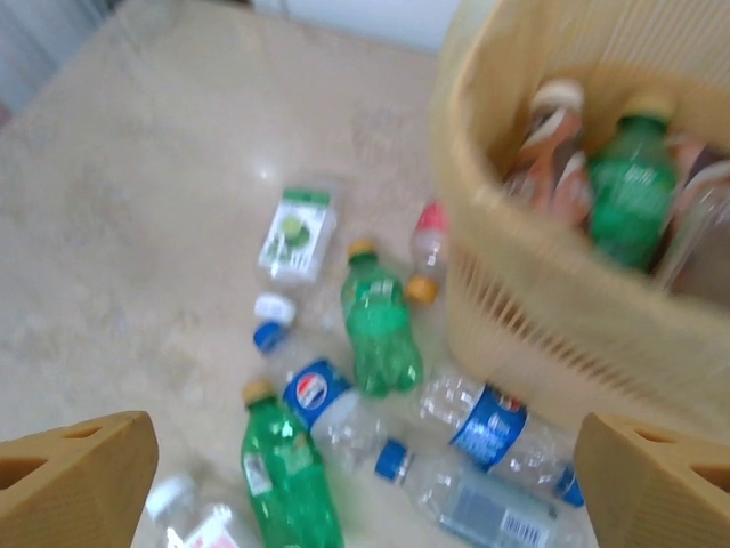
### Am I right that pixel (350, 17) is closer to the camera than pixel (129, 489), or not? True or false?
False.

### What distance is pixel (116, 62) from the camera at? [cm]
65.2

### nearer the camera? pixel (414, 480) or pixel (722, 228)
pixel (722, 228)

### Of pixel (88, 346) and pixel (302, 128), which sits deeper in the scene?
pixel (302, 128)

